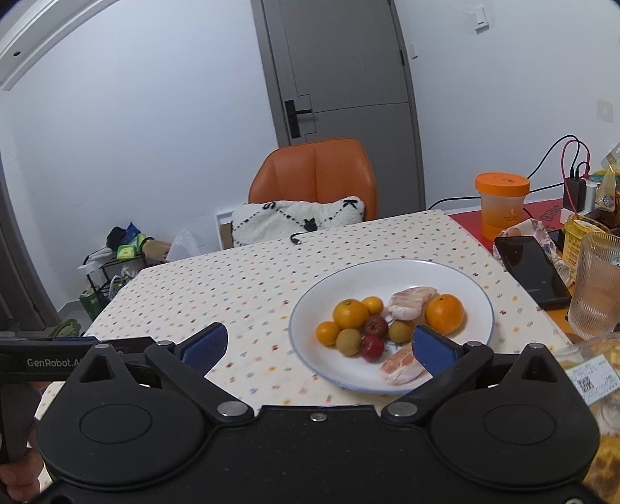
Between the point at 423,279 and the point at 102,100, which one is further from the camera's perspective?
the point at 102,100

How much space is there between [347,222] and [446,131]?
3.005 ft

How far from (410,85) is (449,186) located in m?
0.708

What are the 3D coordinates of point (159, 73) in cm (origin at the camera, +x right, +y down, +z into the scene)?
(-102.0, -117.4, 137.0)

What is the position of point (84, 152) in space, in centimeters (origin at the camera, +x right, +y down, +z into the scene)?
(-172.1, -76.0, 150.2)

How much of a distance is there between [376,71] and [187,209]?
1499 millimetres

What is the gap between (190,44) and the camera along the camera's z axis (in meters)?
1.318

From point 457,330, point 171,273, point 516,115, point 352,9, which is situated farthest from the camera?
point 352,9

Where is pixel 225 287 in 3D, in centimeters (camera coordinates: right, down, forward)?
(-15.4, 5.1, 46.3)

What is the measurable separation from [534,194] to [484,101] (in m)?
0.448

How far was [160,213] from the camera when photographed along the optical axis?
1761mm

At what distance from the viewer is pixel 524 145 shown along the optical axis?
0.769m

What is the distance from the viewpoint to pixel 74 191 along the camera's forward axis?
160.2 cm

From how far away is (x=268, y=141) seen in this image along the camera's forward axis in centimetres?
164.5

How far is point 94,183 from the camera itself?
1.608 metres

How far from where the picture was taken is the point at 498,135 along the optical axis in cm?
90.3

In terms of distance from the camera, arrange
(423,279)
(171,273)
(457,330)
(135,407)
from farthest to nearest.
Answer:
(171,273)
(423,279)
(457,330)
(135,407)

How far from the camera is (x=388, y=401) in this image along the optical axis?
0.735ft

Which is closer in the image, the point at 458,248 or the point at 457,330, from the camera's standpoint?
the point at 457,330

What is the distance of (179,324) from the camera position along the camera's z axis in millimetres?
384

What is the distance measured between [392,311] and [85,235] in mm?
2457

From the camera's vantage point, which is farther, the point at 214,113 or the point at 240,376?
the point at 214,113

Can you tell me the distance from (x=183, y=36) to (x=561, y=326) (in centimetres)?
212.9
